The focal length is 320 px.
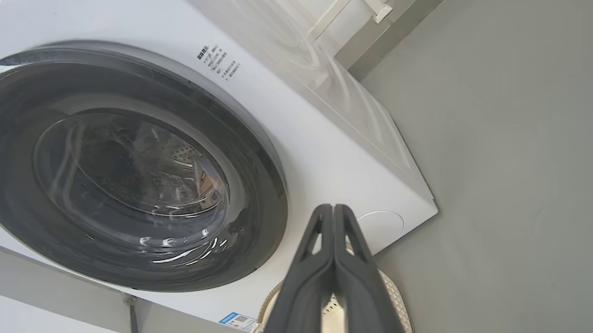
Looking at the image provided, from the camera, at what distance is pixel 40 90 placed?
1.181ft

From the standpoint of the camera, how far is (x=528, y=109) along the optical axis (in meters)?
0.495

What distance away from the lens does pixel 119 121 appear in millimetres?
418

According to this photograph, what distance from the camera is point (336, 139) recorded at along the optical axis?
1.397 feet

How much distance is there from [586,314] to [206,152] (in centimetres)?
47.3

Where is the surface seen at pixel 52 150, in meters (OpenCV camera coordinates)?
(-0.336, -0.022, 0.450)

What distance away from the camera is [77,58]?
0.331 m

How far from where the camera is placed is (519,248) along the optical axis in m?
0.399

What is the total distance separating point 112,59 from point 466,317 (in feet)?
1.753

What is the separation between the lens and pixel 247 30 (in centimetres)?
39.4

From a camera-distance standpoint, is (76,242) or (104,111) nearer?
(104,111)

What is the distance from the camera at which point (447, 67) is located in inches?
28.35

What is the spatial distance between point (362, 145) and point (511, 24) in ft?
1.677

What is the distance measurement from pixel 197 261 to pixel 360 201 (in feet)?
0.993

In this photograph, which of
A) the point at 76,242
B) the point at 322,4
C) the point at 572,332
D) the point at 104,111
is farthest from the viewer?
the point at 322,4

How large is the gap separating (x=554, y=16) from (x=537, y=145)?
30.5 cm

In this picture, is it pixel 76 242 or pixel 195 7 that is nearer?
pixel 195 7

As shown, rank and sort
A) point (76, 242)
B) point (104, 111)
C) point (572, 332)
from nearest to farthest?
1. point (572, 332)
2. point (104, 111)
3. point (76, 242)

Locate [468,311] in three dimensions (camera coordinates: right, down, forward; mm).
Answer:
(236, 200, 413)

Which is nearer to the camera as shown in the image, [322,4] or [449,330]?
[449,330]

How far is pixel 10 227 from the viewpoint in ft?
1.540

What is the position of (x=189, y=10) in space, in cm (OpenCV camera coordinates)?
(-11.3, -16.5, 33.3)

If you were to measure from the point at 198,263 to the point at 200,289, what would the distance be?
0.064 m
